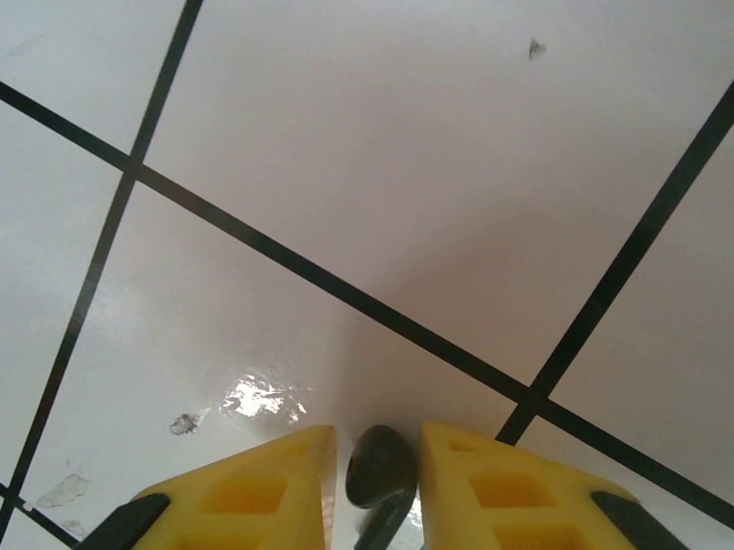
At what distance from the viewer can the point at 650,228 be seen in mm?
79

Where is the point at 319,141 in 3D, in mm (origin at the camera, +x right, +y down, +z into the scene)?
(-10, -28, 91)

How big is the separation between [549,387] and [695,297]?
0.03m

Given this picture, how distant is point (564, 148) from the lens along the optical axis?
0.08 metres

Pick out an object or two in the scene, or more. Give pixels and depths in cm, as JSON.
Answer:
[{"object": "black earbud", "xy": [383, 469], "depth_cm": 8.4}]

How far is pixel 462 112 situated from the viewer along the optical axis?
0.08 meters

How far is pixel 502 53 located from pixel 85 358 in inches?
4.61

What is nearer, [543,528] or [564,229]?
[543,528]

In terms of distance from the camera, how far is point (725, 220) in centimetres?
7.6

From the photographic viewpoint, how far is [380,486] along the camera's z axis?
8.4cm

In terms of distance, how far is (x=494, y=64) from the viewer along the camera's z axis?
0.268 feet

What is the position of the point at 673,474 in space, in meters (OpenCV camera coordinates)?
(0.057, 0.036, 0.084)

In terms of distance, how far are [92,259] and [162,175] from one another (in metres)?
0.03

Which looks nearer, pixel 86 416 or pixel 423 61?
pixel 423 61

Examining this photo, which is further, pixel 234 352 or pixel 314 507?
pixel 234 352

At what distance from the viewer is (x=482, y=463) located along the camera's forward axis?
7.1cm

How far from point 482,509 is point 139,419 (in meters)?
0.09

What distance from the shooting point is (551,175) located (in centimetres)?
8.2
